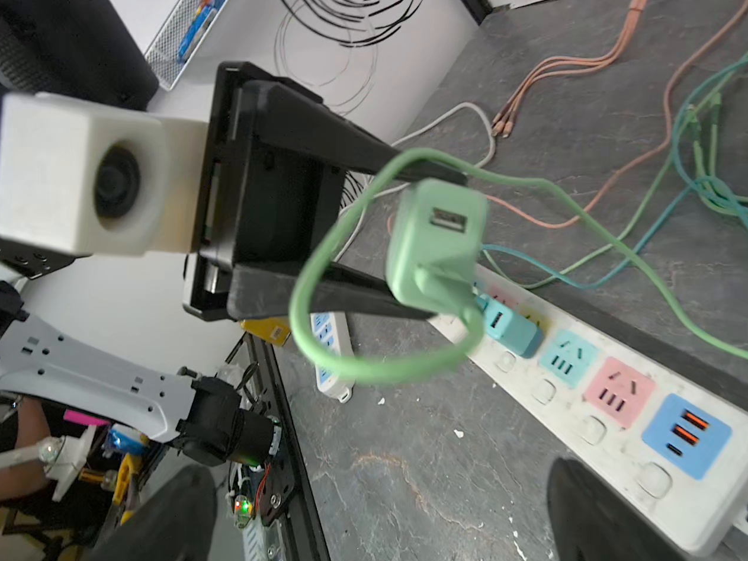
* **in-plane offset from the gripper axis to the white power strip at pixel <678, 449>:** 7.0 inches right; 4.5 inches down
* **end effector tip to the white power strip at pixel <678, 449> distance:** 9.1 inches
